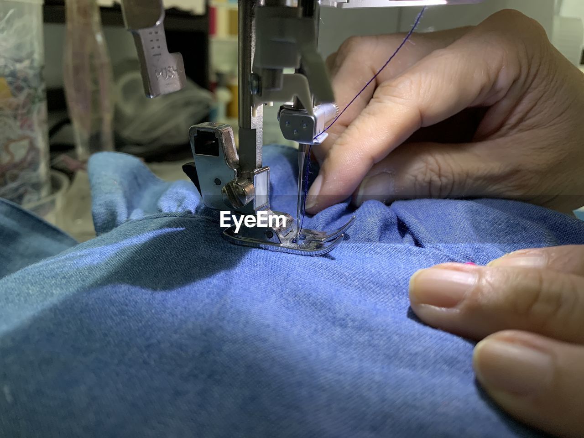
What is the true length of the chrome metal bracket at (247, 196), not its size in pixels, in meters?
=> Somewhere around 0.043 meters.
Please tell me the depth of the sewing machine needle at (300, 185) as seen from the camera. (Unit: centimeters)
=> I'd say 14.5 centimeters.
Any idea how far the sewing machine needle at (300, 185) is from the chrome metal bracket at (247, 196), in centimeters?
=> Estimated: 1.4 centimeters.
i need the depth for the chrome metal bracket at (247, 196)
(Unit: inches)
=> About 5.5 inches.
